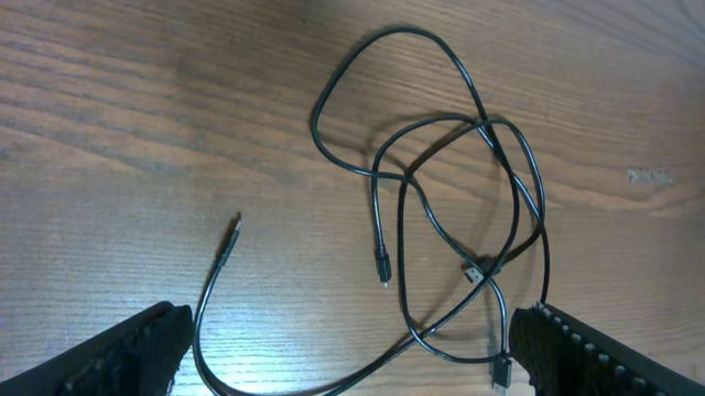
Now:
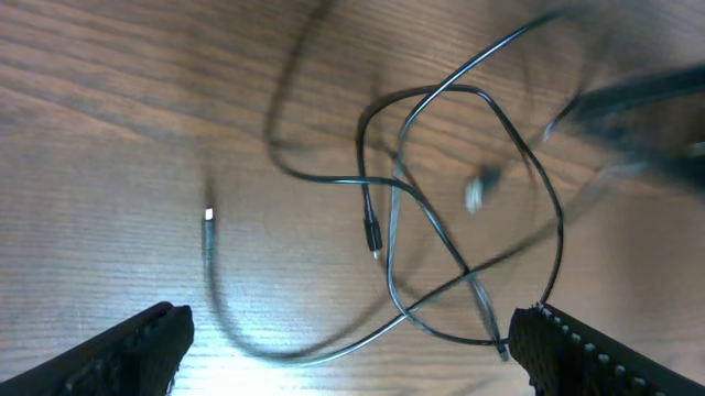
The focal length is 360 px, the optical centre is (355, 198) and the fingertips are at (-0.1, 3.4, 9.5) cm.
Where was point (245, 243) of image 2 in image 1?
[235, 270]
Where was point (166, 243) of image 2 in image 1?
[156, 272]
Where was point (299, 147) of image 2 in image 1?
[288, 173]
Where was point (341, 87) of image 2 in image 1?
[327, 116]
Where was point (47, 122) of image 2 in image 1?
[39, 156]
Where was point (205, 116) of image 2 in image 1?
[194, 146]
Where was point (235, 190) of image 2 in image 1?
[225, 217]
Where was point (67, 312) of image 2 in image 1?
[56, 345]
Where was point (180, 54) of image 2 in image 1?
[170, 88]
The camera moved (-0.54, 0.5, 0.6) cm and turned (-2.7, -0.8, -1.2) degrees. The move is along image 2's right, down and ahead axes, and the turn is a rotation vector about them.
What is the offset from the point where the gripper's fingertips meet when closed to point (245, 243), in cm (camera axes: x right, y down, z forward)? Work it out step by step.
In image 1: (235, 270)
Lens distortion: small
Without the rotation = (235, 270) rotated by (2.7, 0.8, 1.2) degrees = (240, 250)
Shift in y = 250 − 243 = 7 px, too small to triangulate
Depth by eye ≈ 24.3 cm
Right of the camera = (x − centre x) × depth / focal length = (245 − 355) × 24.3 / 360 = -7.4 cm
Down from the camera = (y − centre y) × depth / focal length = (243 − 198) × 24.3 / 360 = 3.0 cm
Offset = (right, down, depth) − fingertips = (-7.4, 3.0, 24.3) − (-0.1, 3.4, 9.5) = (-7.3, -0.4, 14.8) cm
Between the fingers? no
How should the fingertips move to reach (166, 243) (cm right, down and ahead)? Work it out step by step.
In image 1: (156, 272)
Lens distortion: small
Without the rotation = (156, 272) rotated by (2.7, 0.8, 1.2) degrees = (163, 250)
Shift in y = 250 − 243 = 7 px, too small to triangulate
Depth by eye ≈ 22.6 cm
Right of the camera ≈ -12.0 cm
Down from the camera ≈ 2.9 cm
Offset = (right, down, depth) − fingertips = (-12.0, 2.9, 22.6) − (-0.1, 3.4, 9.5) = (-11.9, -0.5, 13.1) cm
Between the fingers? no
